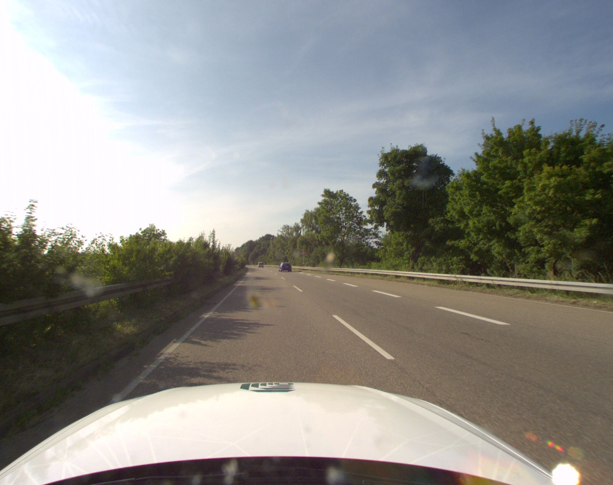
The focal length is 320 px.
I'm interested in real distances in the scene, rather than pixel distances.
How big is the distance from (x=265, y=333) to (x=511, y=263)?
19.2 metres

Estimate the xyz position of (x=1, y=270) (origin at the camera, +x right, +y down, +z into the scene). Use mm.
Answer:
(-3833, 334, 3578)

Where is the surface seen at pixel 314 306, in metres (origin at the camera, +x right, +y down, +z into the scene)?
(0.22, 2.15, 11.08)

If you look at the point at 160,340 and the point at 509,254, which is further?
the point at 509,254

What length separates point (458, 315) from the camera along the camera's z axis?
9590 millimetres

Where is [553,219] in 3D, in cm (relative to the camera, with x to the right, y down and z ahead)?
(1026, -93, 1542)

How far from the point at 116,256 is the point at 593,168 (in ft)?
66.5

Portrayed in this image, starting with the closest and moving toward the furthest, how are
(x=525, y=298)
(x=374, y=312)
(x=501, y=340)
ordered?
(x=501, y=340), (x=374, y=312), (x=525, y=298)

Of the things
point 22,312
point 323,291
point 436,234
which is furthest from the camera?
point 436,234

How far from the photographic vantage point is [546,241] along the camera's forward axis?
50.1 feet

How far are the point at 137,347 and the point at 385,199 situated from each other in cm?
2452

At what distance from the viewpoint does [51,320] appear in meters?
4.57

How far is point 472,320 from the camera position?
346 inches

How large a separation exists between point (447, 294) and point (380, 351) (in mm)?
10931

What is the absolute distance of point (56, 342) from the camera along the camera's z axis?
15.1 feet

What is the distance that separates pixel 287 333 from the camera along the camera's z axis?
22.7ft

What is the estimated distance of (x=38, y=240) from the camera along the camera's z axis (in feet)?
13.3

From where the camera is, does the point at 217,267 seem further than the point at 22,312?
Yes

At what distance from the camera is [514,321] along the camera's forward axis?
875 centimetres

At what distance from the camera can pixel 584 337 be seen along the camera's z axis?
7.09 meters

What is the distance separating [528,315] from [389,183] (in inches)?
797

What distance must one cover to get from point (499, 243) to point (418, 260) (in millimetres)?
8383

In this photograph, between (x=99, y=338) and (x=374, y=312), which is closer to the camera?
(x=99, y=338)
